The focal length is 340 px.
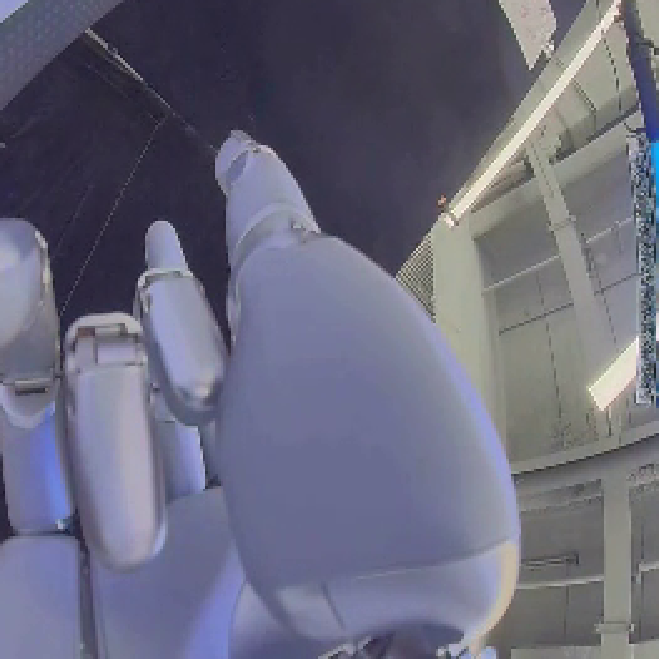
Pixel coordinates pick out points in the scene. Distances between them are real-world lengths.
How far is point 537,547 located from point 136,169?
301.5cm

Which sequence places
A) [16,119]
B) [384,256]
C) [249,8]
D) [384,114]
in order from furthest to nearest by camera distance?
[384,256] → [384,114] → [249,8] → [16,119]

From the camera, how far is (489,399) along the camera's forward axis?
8.224ft

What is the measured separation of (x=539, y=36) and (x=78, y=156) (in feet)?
4.867

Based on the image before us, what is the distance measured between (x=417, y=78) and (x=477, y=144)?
1.082 feet

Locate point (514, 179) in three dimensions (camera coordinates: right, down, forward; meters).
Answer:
(1.703, -1.016, 2.716)

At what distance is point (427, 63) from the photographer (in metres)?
0.912

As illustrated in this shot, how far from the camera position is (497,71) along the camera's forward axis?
3.177 feet

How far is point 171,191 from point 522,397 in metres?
2.867

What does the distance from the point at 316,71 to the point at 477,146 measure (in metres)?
0.640

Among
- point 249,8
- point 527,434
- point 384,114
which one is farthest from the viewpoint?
point 527,434

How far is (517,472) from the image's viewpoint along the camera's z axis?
1.831m

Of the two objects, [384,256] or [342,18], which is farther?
[384,256]

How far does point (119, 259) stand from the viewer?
66.6 cm

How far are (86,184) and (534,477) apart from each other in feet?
7.643

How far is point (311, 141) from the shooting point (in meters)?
0.975

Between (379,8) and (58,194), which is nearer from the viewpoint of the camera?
(58,194)

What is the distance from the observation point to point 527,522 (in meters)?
2.252

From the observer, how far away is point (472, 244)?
114.32 inches

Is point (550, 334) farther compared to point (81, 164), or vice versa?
point (550, 334)

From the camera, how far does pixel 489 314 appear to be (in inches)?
113.17

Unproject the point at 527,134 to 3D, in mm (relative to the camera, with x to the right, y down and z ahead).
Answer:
(1515, -1091, 2144)

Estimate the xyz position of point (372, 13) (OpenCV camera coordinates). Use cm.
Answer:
(15.2, -70.7, 79.3)
